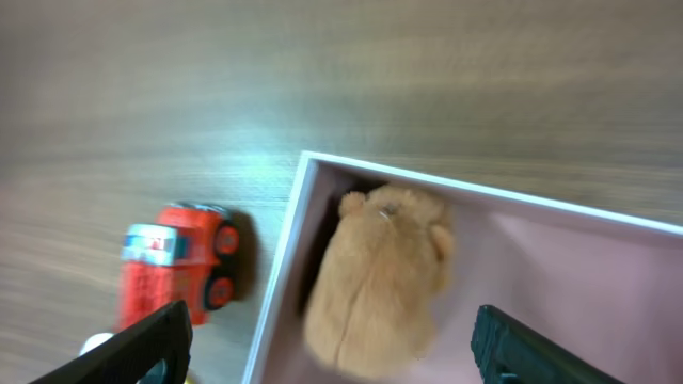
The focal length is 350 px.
How much space is there between your fingertips and the brown plush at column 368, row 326 in cm? Roughly is fine. Return JSON. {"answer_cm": 6}
